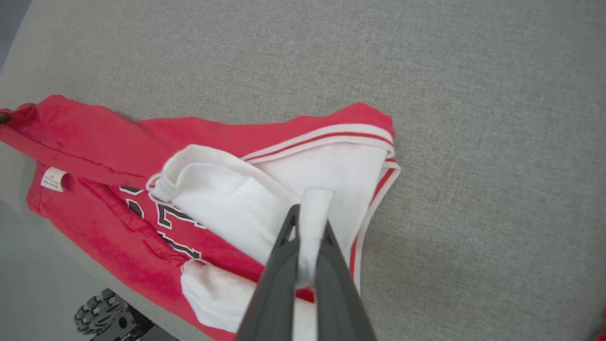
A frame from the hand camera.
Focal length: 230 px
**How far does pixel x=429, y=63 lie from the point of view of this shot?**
About 162mm

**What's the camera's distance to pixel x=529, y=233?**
About 136mm

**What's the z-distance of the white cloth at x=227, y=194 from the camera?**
About 135mm

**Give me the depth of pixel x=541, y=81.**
About 144mm

